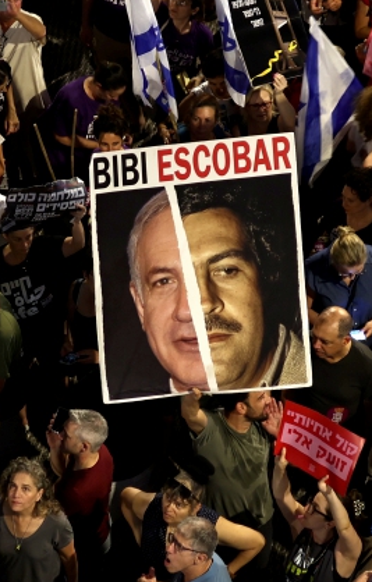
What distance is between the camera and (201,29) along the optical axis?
30.2 feet

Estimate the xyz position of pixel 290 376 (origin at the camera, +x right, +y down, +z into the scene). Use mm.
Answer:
(487, 399, 5722)

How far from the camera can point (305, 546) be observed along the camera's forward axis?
18.9ft

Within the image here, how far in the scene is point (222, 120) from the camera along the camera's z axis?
27.7ft

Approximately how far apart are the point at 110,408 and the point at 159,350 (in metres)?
1.05

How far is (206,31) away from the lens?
30.3 feet

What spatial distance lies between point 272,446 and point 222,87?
2.75m

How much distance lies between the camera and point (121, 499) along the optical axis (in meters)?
6.27

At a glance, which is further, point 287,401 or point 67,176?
point 67,176

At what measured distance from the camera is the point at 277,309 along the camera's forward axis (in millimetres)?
5703

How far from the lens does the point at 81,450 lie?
5.98m

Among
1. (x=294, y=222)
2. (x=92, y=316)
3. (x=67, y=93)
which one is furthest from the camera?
(x=67, y=93)

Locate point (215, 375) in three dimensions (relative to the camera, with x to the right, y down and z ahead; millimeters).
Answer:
(137, 394, 5728)

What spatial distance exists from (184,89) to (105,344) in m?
3.96

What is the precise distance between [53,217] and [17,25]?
2.35 metres

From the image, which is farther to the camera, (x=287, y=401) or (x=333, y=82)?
(x=333, y=82)

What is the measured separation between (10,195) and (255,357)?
1.89 m

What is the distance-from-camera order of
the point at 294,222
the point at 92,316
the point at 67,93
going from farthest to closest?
1. the point at 67,93
2. the point at 92,316
3. the point at 294,222

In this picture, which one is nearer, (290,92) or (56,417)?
(56,417)

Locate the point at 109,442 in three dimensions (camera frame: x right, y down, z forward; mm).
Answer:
(-414, 816, 6606)

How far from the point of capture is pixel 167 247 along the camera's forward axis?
5.69 meters

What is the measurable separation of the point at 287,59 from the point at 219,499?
3.35m

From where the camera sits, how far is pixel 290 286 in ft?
18.7
